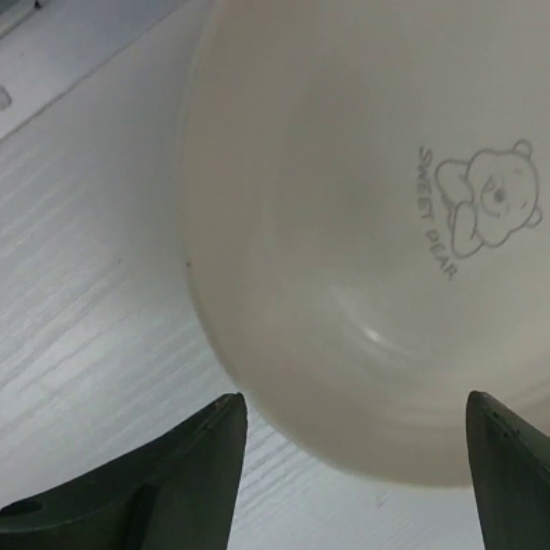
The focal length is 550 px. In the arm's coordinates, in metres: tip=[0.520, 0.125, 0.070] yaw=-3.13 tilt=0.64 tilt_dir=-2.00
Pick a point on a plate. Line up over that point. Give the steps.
Plate: at (456, 196)
Going straight down, the gripper lands at: (312, 350)
Gap right in the picture ~ 0.056 m
Gap up in the picture ~ 0.052 m
Picture right, in the arm's axes = (cos(yaw), sin(yaw)) = (cos(-3.13), sin(-3.13)) = (-1.000, -0.012)
Picture up, in the arm's axes = (-sin(yaw), cos(yaw)) = (0.012, -1.000)
Move = gap right * picture right + gap up * picture up = 0.056 * (-1.000, -0.012) + 0.052 * (0.012, -1.000) = (-0.055, -0.053) m
New position = tip + move = (0.520, 0.125) + (-0.055, -0.053) = (0.465, 0.072) m
Length of the move = sqrt((-0.055)**2 + (-0.053)**2) = 0.076 m
Lined up already (within 0.02 m)? 0.076 >= 0.02, so no
